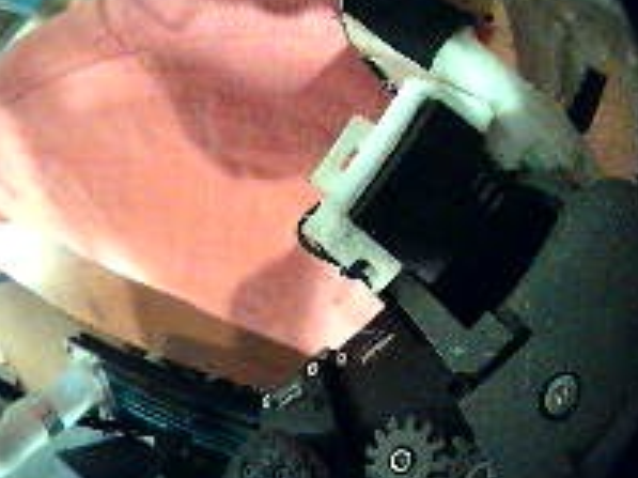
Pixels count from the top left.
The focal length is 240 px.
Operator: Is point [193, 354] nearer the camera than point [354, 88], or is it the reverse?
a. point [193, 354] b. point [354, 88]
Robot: b
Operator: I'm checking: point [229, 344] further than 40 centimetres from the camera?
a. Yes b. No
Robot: b
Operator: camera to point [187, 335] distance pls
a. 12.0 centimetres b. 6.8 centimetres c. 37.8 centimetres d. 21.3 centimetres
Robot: d
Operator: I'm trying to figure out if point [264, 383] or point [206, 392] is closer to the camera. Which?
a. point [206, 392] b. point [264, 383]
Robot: b
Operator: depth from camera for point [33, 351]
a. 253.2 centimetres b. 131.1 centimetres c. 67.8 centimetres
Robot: b
